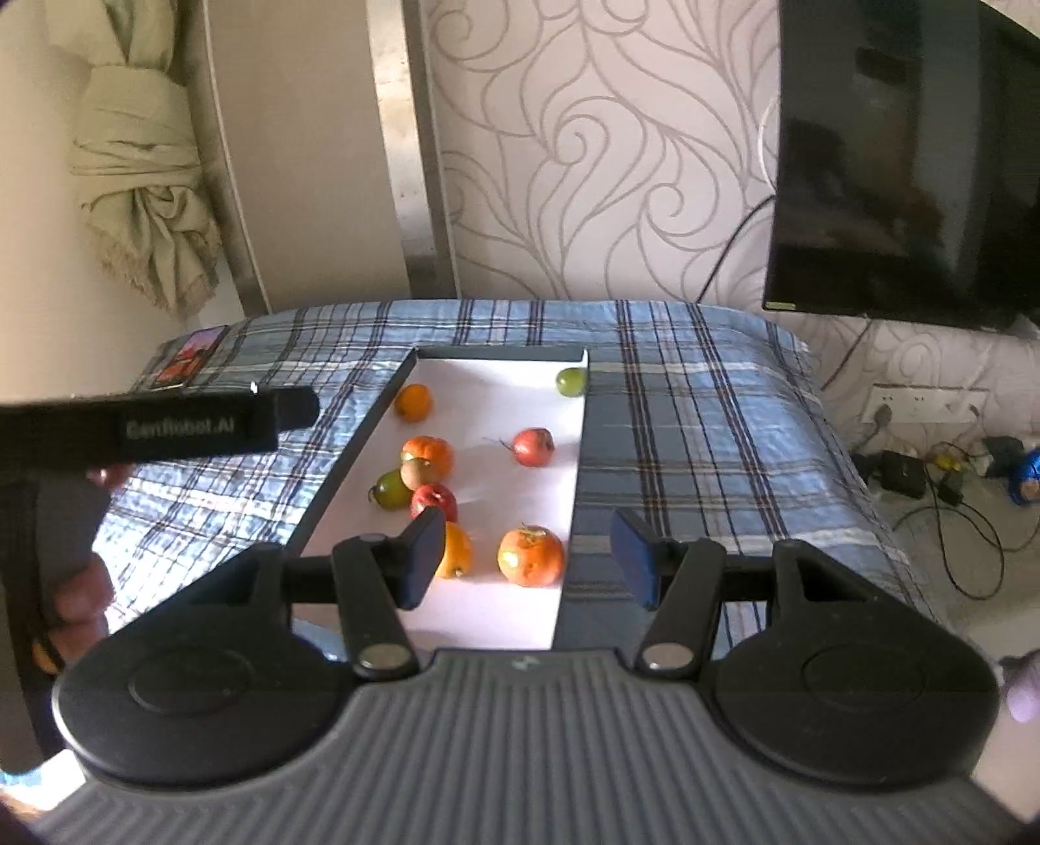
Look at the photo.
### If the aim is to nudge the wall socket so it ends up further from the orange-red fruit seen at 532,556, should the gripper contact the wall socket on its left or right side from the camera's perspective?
left

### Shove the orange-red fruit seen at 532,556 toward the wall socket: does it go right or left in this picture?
right

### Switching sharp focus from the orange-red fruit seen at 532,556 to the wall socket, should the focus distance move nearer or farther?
farther

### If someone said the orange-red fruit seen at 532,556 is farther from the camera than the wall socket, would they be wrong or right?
wrong

